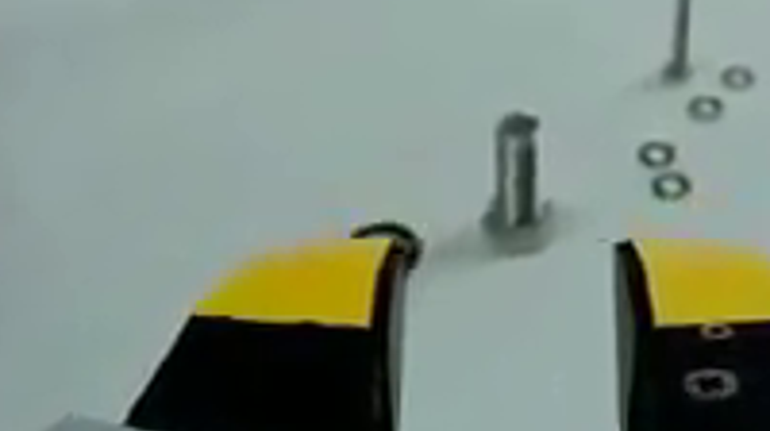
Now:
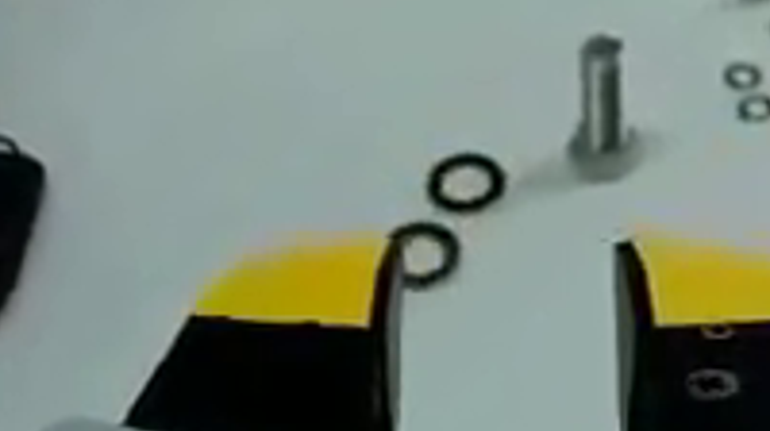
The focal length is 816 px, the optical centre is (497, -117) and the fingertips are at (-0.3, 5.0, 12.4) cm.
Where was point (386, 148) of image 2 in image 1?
[315, 209]
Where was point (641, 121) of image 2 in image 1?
[555, 197]
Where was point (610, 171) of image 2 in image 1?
[525, 244]
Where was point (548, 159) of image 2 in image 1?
[463, 231]
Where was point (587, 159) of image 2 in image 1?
[501, 233]
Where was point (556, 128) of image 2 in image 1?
[471, 201]
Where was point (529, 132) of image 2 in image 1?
[445, 204]
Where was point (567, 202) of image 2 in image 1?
[483, 273]
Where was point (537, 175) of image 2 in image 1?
[451, 246]
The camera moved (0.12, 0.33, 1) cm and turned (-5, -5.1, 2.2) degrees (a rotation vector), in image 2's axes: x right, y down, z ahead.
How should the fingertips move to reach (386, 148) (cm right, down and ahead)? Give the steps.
Same point in image 1: (315, 209)
Lens distortion: too large to triangulate
Depth by eye ≈ 37.5 cm
Right of the camera ≈ -5.3 cm
Down from the camera ≈ 12.7 cm
Offset = (right, down, depth) − fingertips = (-5.3, 12.7, 37.5) − (-0.3, 5.0, 12.4) = (-5.0, 7.7, 25.1) cm
Between the fingers? no
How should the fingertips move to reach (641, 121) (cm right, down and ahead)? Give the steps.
Same point in image 1: (555, 197)
Lens distortion: too large to triangulate
Depth by eye ≈ 37.4 cm
Right of the camera ≈ 6.9 cm
Down from the camera ≈ 11.3 cm
Offset = (right, down, depth) − fingertips = (6.9, 11.3, 37.4) − (-0.3, 5.0, 12.4) = (7.2, 6.3, 25.0) cm
Between the fingers? no
